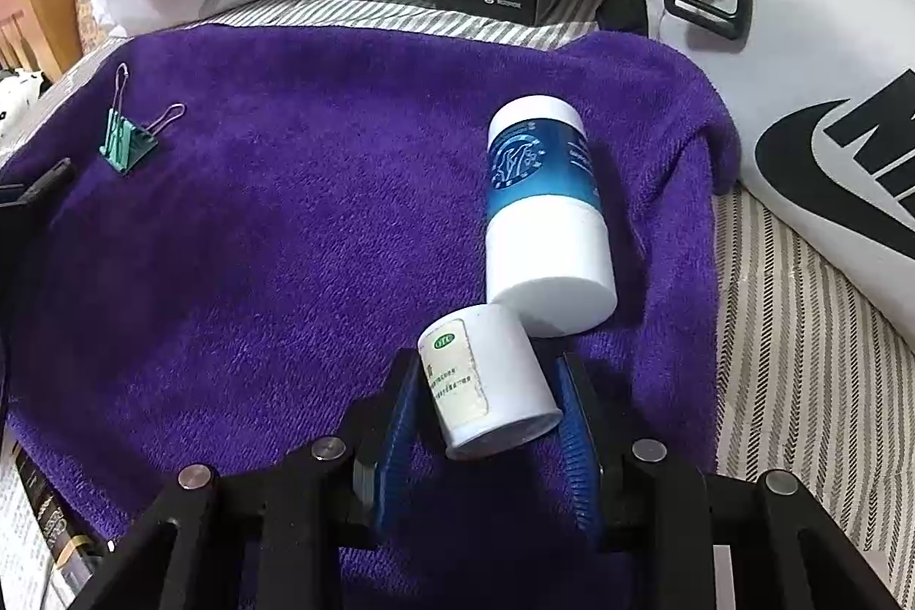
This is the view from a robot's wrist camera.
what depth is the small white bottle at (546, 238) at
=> The picture puts the small white bottle at (546, 238) at a depth of 0.113 m.
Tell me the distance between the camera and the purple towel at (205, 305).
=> The depth of the purple towel at (205, 305) is 0.136 m.
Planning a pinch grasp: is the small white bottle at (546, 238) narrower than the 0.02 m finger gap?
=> No
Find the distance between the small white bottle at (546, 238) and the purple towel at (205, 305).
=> Taking depth into account, the small white bottle at (546, 238) and the purple towel at (205, 305) are 0.119 m apart.
